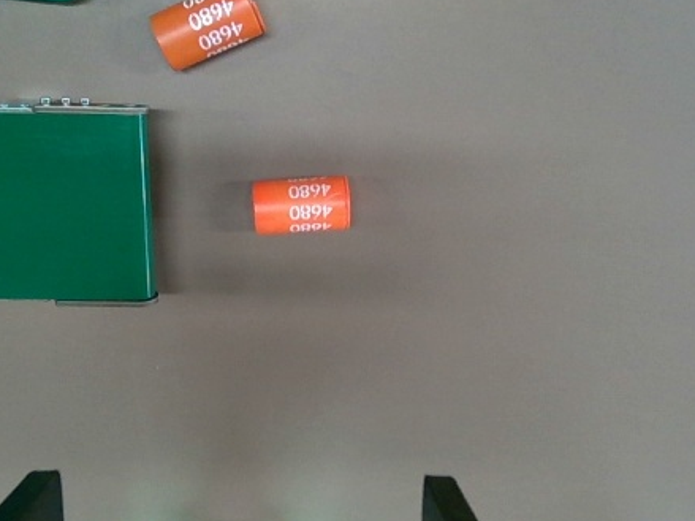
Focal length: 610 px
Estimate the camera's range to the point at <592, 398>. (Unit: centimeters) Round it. ~66 centimeters
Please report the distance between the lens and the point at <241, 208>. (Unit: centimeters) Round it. ~54 centimeters
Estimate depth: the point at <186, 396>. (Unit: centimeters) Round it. ~60 centimeters
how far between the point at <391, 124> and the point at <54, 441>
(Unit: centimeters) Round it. ~46 centimeters
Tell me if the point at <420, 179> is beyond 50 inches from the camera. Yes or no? no
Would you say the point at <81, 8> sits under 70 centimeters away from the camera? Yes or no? yes
